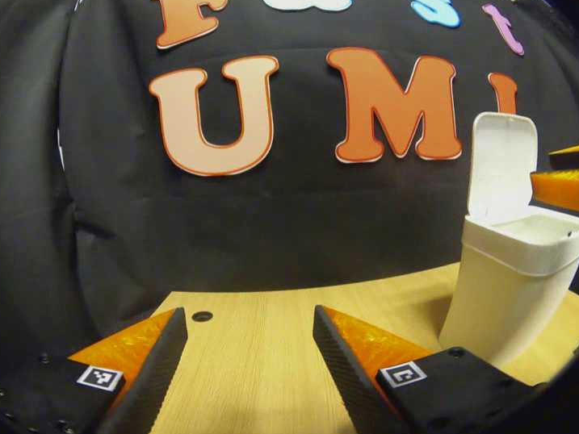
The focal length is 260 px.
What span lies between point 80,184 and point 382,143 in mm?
741

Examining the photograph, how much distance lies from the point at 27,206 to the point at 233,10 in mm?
757

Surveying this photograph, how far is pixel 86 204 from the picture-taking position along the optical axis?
50.0cm

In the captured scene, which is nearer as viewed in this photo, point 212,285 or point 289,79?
point 289,79

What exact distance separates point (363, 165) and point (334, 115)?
5.57 inches

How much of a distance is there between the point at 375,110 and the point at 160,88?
516mm

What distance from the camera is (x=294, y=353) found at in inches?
16.41

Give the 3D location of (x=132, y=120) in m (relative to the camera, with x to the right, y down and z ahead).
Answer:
(-0.389, -0.276, 0.520)

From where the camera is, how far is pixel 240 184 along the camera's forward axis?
1.864ft

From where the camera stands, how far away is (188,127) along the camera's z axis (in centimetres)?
52.8

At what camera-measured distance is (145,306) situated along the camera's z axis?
0.592 meters

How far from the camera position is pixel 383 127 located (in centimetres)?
52.7

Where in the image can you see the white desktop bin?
(509,283)

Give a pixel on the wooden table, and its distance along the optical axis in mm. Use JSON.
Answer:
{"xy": [262, 356], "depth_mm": 412}

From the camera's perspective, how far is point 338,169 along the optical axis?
0.562 m

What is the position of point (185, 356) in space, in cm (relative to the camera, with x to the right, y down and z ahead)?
(-18.1, 30.6, 39.3)

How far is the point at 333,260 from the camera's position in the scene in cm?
63.7

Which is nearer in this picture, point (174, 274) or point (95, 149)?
point (95, 149)

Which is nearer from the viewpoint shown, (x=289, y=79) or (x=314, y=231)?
(x=289, y=79)
